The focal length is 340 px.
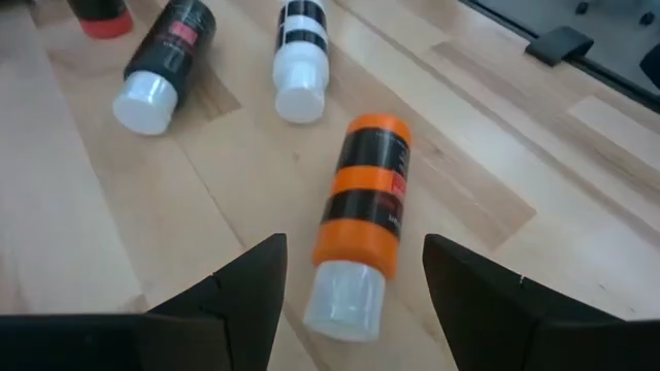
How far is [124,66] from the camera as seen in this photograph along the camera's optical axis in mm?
224

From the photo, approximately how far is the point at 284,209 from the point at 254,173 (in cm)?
2.8

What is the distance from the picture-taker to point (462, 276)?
3.23 inches

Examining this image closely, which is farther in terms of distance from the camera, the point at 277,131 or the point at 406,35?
the point at 406,35

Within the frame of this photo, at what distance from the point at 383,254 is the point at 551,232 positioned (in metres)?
0.10

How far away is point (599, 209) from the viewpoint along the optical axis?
176 millimetres

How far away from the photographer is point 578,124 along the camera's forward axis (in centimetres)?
21.4

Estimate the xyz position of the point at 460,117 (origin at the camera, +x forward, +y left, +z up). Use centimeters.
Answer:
(21.2, -8.2, 4.5)

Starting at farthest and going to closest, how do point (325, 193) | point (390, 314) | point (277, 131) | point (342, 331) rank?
1. point (277, 131)
2. point (325, 193)
3. point (390, 314)
4. point (342, 331)

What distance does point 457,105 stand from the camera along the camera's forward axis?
21.8cm

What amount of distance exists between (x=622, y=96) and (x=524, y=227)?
15.4 cm

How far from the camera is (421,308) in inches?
5.54

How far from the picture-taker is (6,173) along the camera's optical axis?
168 mm

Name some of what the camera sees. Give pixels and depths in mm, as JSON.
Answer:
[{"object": "orange bottle", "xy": [360, 210], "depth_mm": 127}]

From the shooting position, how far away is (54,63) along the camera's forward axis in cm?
22.1

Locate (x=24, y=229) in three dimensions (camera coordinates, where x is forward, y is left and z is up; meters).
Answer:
(0.151, 0.141, -0.019)

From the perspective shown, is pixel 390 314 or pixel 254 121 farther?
pixel 254 121

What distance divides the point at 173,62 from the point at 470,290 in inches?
7.30
